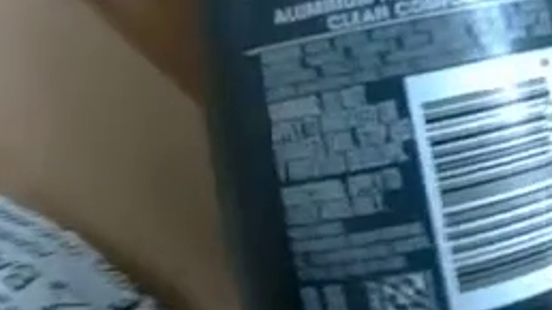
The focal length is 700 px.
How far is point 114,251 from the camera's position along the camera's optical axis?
0.11 metres

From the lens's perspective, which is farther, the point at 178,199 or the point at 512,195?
the point at 178,199

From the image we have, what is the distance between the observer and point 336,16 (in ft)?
0.23

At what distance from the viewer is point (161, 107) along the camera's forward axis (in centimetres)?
9.5

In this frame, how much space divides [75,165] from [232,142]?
30 millimetres

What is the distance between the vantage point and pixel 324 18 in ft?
0.23

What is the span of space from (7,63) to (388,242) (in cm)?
5.2

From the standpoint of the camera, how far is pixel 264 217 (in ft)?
0.26

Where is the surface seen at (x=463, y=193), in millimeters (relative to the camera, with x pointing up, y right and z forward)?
(-4, 19, 70)

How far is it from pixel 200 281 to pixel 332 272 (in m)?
0.04

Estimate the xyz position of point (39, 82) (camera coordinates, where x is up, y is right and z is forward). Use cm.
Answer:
(0.9, -2.8, 9.4)

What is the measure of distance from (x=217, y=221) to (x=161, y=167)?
11 millimetres

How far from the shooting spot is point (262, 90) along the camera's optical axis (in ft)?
0.25

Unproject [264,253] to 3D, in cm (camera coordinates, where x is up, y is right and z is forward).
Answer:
(-1.1, -0.1, 7.9)

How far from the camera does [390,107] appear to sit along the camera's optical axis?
7.0cm

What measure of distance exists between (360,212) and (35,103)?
1.84 inches

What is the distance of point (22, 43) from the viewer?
9.2cm

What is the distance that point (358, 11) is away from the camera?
0.07 meters
